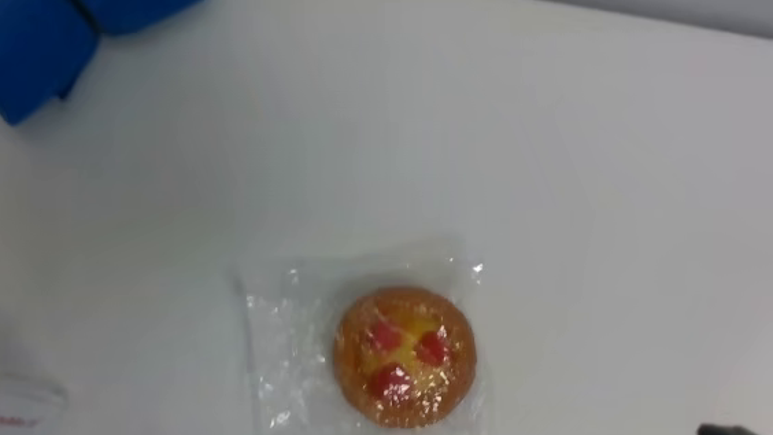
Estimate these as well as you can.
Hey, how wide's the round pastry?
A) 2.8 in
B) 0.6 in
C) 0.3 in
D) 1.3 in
A
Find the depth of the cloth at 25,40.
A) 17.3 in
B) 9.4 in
A
